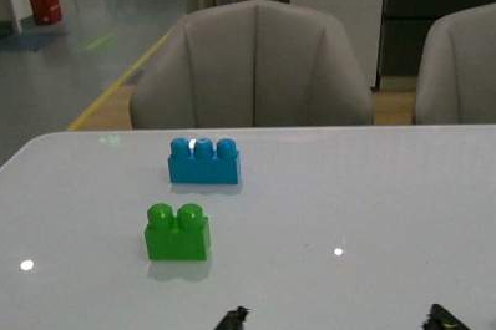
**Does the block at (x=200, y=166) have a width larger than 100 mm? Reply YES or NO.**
NO

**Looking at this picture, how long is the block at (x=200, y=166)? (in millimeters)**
Around 97 mm, longest side.

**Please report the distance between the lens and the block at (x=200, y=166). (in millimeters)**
It's 686 mm away.

